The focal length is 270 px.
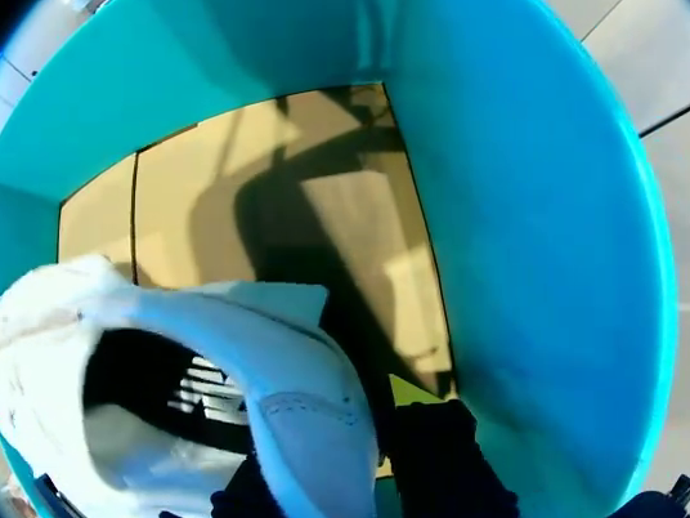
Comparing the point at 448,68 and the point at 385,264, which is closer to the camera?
the point at 448,68

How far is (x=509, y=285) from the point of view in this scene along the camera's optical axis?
0.280 ft

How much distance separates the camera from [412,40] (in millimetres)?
105

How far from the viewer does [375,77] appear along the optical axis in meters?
0.171

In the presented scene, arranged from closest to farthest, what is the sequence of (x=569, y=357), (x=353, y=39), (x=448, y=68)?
(x=569, y=357) < (x=448, y=68) < (x=353, y=39)

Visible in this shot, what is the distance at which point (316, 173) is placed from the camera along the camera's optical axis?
16.9 cm

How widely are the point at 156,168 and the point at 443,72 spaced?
21.0 cm

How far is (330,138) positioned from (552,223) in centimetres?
15.0

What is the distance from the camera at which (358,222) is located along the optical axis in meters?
0.163

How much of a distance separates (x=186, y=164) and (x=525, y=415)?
25.3 cm

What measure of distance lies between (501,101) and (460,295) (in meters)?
0.098

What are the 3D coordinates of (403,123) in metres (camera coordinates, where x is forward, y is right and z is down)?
(0.160, 0.037, -0.090)

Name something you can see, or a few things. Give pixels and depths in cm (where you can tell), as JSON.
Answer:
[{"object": "shoe", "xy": [74, 344]}, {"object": "box wall", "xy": [523, 214], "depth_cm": 7.0}]

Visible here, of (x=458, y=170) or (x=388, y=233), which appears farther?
(x=388, y=233)

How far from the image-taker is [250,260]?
0.162 metres

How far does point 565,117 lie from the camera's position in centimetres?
4.2

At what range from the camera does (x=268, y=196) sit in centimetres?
16.7

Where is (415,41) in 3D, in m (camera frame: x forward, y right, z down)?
(0.103, 0.033, -0.112)
